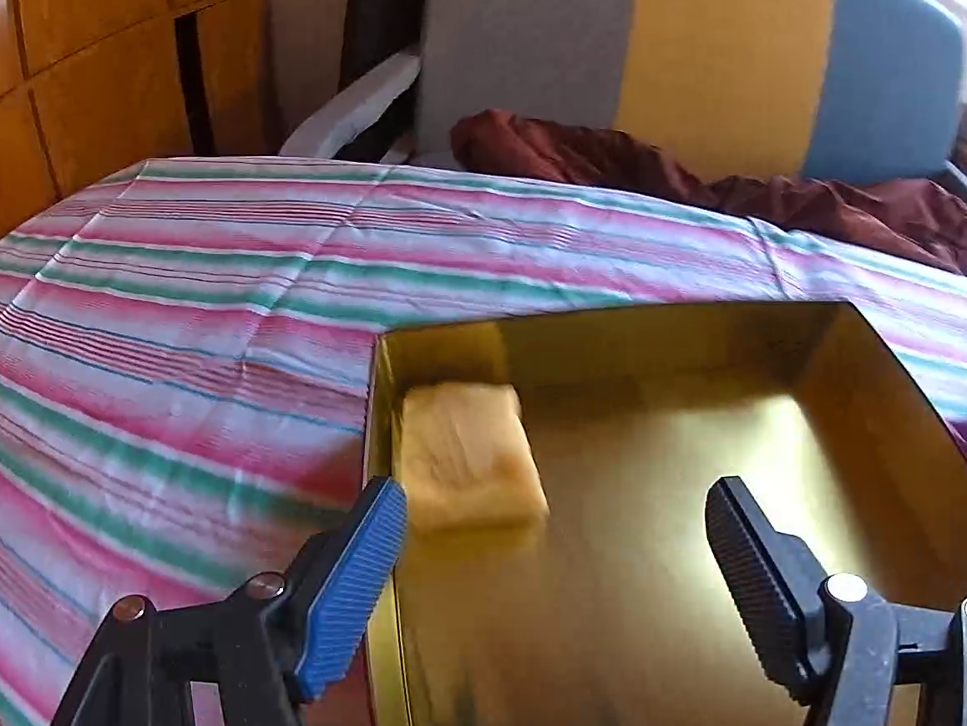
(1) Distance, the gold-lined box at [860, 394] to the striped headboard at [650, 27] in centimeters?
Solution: 76.4
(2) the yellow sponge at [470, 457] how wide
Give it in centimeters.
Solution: 5.6
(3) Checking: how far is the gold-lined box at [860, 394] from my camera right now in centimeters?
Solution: 26.6
